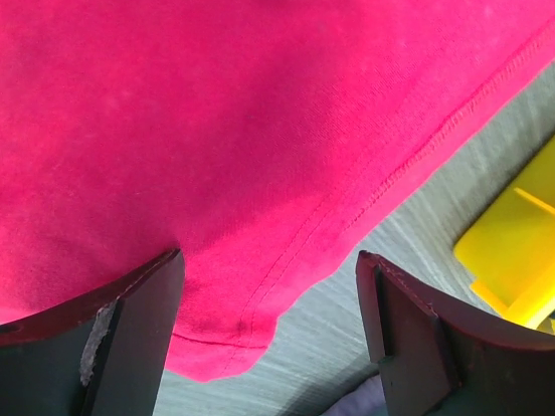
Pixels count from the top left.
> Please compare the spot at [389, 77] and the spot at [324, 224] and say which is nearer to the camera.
The spot at [389, 77]
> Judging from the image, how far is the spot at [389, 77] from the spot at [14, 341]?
Approximately 12.8 cm
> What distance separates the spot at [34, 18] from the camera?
Approximately 8.9 cm
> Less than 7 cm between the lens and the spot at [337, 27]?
No
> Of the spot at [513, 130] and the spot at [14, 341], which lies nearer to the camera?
The spot at [14, 341]
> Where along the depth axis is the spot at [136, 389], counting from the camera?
Approximately 10.5 cm
